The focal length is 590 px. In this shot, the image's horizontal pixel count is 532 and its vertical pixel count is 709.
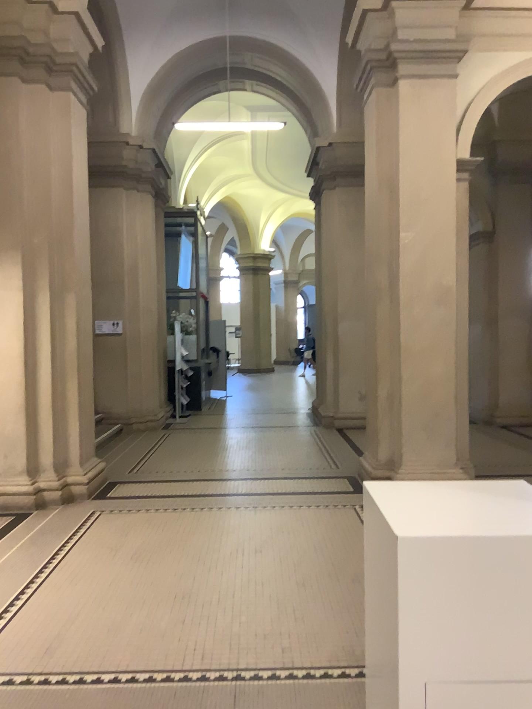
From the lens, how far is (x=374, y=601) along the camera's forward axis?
2025mm

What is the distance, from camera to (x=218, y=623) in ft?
10.5

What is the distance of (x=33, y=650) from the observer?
293cm

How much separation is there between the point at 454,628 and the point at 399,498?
1.45 ft

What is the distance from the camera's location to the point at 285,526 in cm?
470

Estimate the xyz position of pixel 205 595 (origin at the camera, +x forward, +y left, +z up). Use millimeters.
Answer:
(3541, 360, -1497)

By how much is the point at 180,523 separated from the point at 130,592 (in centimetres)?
127

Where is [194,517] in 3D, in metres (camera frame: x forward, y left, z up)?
(4.98, 0.60, -1.45)

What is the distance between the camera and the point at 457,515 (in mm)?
1830

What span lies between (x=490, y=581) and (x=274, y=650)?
1653 mm

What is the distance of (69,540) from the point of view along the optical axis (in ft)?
14.7

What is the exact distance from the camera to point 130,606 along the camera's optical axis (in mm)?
3408

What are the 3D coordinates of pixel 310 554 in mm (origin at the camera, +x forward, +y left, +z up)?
(4121, -319, -1451)

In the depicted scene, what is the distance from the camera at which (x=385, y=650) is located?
1944mm

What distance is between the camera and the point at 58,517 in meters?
5.00
